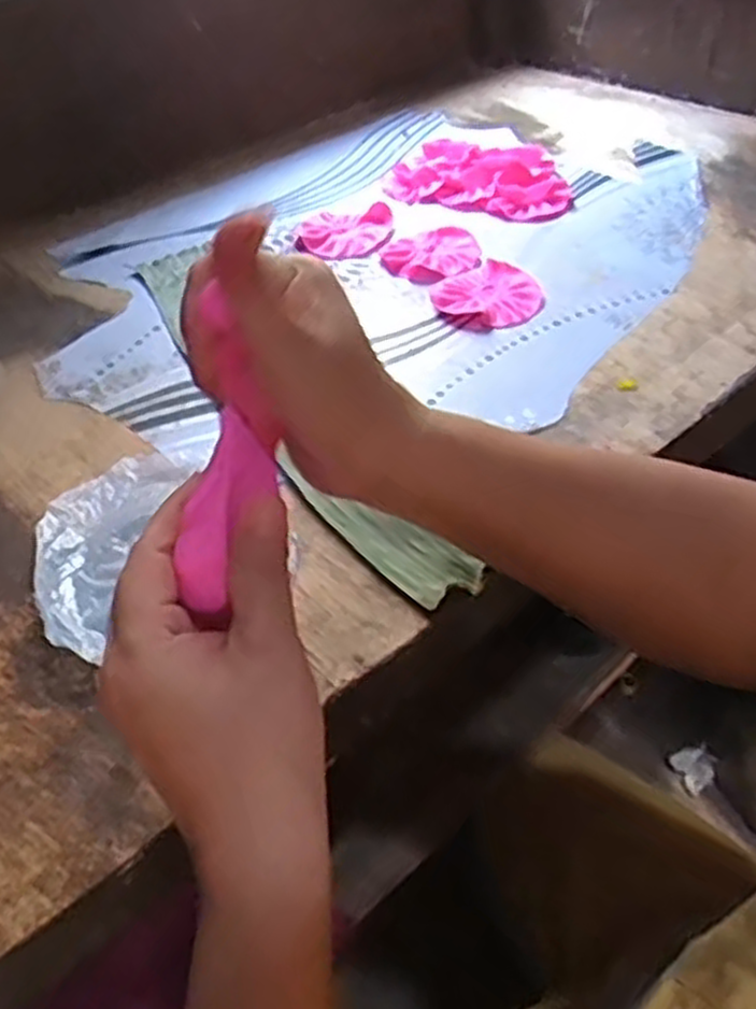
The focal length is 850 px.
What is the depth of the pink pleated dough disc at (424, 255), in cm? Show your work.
Edge pixels: (382, 267), (476, 240)
Physical size ≈ 7.3 cm
Apparent size = √((476 - 382)² + (267 - 240)²) = 98 px
Distance = focal length · physical size / apparent size = 850 · 7.3 / 98 = 63.3 cm
